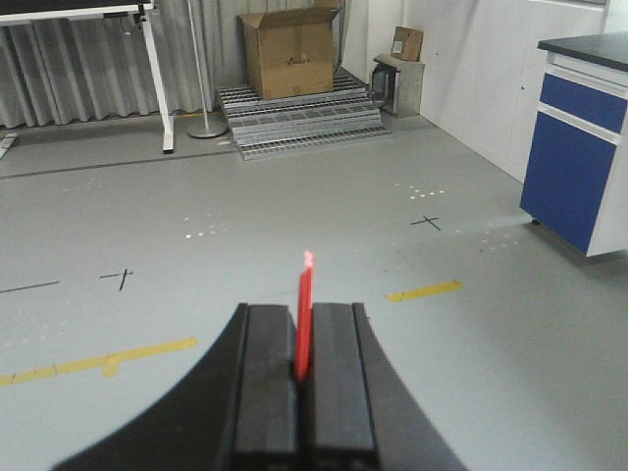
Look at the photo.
Give me the depth of the spot at <250, 398>. Measure in m. Answer in JSON. Answer: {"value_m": 0.09}
So how far away from us is the spot at <592, 44> in this picture? Measure in m. Answer in JSON. Answer: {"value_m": 1.64}
I need to know if the spot at <542, 356> is closer than 3 m to the camera. Answer in JSON. Answer: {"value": true}
